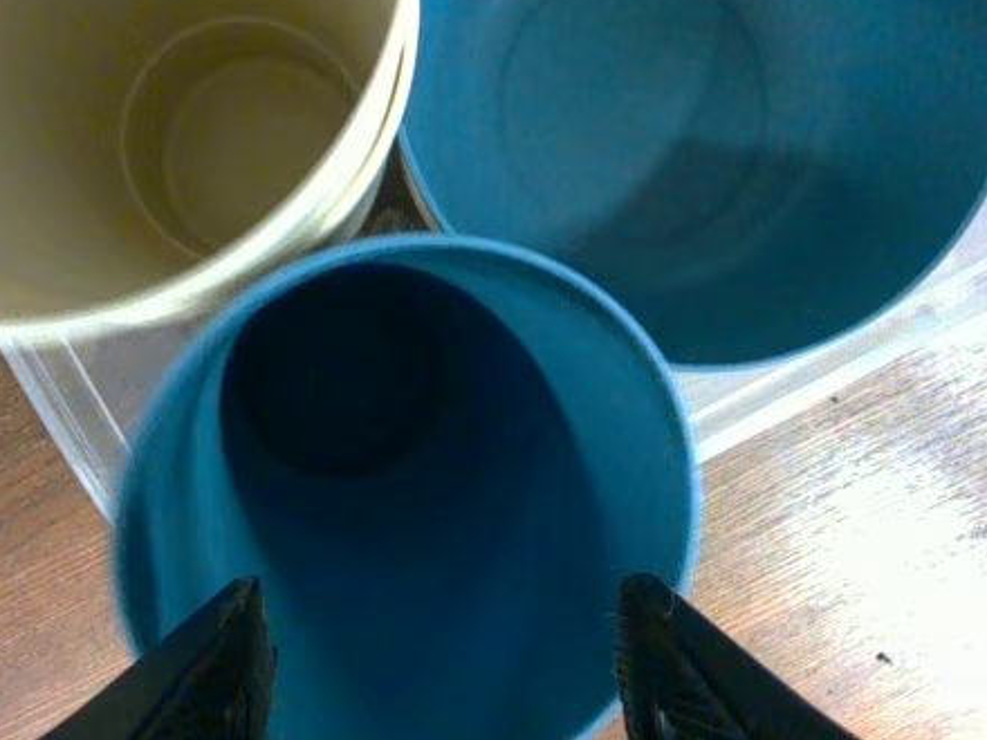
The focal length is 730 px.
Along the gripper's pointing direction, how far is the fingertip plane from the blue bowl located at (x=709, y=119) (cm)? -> 19.2 centimetres
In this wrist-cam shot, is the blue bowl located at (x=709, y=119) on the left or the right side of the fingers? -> right
